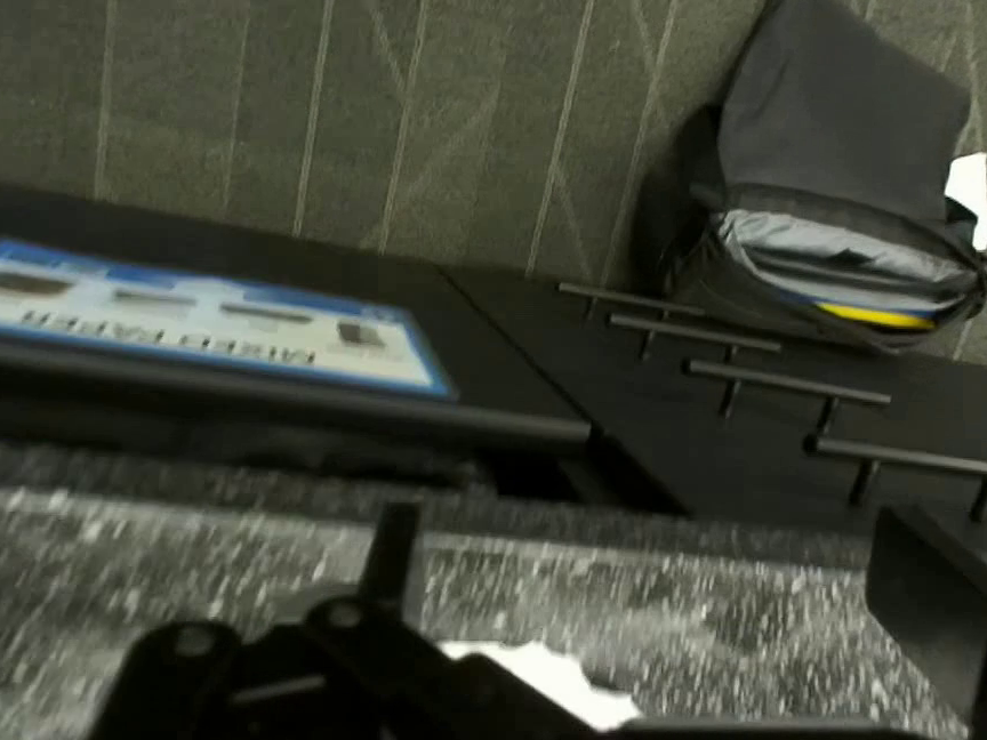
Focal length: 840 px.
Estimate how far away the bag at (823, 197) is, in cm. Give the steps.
Physical size ≈ 42.0 cm
Edge pixels: (698, 112), (982, 305)
Apparent size = sqrt((982 - 698)^2 + (305 - 112)^2) = 343 px
Distance = focal length * physical size / apparent size = 840 * 42.0 / 343 = 102.9 cm
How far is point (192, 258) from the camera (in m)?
0.67
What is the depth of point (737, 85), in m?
1.00
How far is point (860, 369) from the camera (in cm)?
85.4
